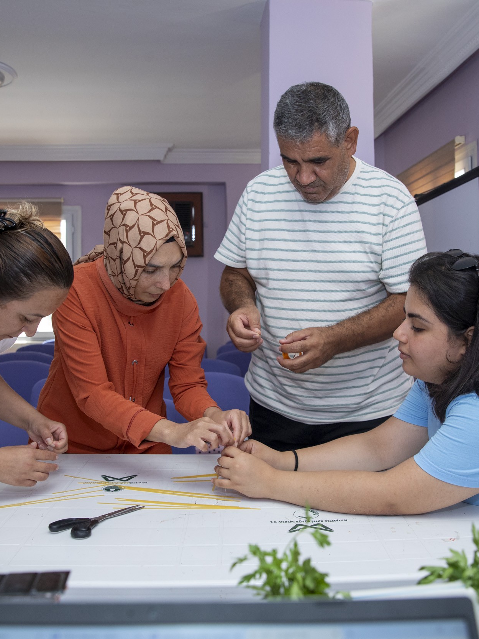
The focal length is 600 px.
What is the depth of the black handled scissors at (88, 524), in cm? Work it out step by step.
Edges: (48, 526), (143, 507)
Actual size across the line of sight ≈ 19.2 cm
Size in pixels = √((143 − 48)² + (526 − 507)²) = 97 px
Distance = focal length × actual size ÷ size in pixels = 600 × 19.2 ÷ 97 = 118.8 cm
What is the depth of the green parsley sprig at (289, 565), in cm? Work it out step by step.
Edges: (249, 545), (348, 597)
Actual size across the line of sight ≈ 14.0 cm
Size in pixels = √((348 − 249)² + (597 − 545)²) = 112 px
Distance = focal length × actual size ÷ size in pixels = 600 × 14.0 ÷ 112 = 75.0 cm
